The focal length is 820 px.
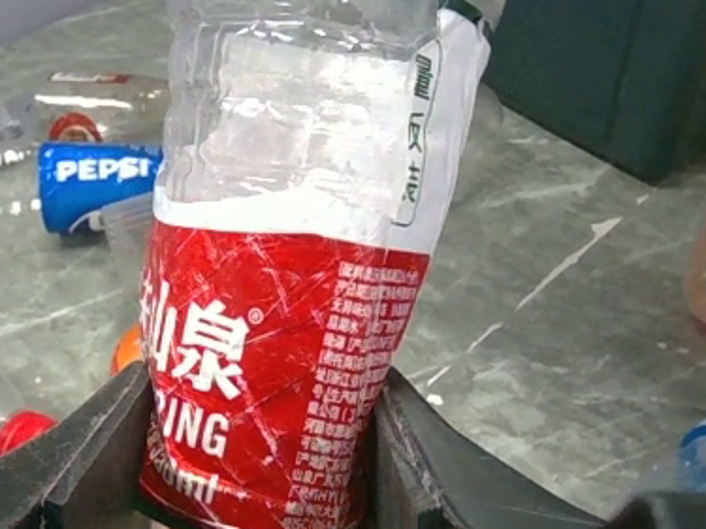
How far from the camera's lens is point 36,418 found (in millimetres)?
351

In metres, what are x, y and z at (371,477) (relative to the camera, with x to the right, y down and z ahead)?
(0.003, 0.032, 0.123)

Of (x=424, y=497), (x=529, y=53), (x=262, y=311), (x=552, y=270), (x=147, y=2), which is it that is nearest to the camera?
(x=424, y=497)

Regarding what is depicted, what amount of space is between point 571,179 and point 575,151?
29mm

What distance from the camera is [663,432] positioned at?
38.9 cm

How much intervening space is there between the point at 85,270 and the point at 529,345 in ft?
0.856

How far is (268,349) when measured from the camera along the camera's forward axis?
11.2cm

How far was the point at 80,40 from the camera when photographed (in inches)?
27.05

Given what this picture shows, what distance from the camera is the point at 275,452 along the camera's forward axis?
0.369ft

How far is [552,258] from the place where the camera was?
0.476m

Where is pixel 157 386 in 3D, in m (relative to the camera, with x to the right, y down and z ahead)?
(-0.029, 0.018, 0.119)

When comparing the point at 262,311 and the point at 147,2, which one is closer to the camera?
the point at 262,311

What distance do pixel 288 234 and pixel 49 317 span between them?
384 millimetres

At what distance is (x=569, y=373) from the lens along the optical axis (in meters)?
0.415

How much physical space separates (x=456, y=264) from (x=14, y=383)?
253 mm

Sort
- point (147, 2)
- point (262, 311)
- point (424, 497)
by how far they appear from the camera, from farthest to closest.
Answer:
point (147, 2)
point (262, 311)
point (424, 497)

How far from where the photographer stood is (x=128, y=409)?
0.115m

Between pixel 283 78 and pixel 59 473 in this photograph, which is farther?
pixel 283 78

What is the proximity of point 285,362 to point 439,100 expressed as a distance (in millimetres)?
43

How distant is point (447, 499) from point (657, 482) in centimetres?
32.2

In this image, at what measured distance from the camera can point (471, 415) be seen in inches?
15.71

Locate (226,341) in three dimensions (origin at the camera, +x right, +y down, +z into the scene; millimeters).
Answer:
(-18, 11, 112)

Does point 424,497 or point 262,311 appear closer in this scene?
point 424,497
